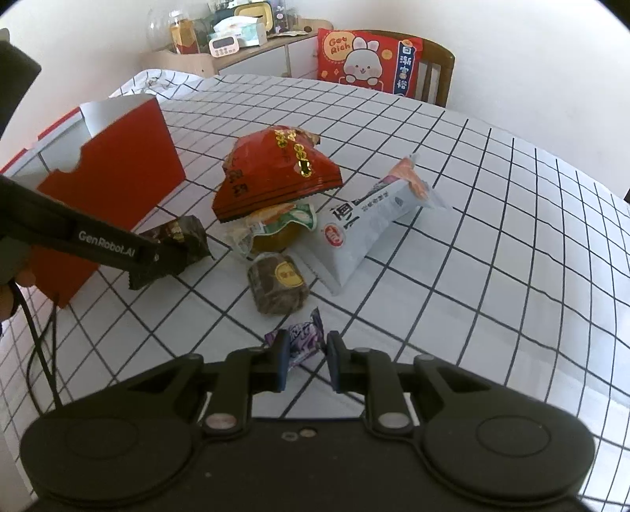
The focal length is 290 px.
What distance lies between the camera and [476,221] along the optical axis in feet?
0.760

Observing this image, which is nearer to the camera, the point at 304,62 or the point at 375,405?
the point at 375,405

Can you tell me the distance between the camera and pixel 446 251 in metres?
0.215

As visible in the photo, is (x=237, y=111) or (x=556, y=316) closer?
(x=556, y=316)

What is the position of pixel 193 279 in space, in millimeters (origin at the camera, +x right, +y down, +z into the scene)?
(-92, 8, 220)

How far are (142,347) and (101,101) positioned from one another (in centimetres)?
35.8

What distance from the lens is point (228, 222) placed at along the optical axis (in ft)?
0.834

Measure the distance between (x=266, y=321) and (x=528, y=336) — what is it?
0.625 feet

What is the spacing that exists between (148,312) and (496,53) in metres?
1.098

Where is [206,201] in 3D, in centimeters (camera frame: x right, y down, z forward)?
(-10.2, -6.6, 27.5)

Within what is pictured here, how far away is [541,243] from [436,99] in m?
0.819

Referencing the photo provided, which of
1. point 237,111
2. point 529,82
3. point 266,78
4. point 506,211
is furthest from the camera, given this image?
point 529,82

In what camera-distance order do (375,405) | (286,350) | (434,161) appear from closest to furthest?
(375,405) < (286,350) < (434,161)

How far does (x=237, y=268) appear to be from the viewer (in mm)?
222

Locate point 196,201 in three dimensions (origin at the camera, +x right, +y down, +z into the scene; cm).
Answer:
(-11.5, -6.8, 27.7)

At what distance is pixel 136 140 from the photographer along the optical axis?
0.227 m

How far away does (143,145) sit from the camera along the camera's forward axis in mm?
237

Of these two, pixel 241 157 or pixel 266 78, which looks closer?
pixel 241 157

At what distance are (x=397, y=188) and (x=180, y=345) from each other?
0.613 ft

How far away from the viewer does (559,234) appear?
0.215 meters

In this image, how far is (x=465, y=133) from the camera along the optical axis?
32.8 cm

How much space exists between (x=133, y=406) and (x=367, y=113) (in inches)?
16.36

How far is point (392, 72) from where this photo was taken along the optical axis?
2.477 ft
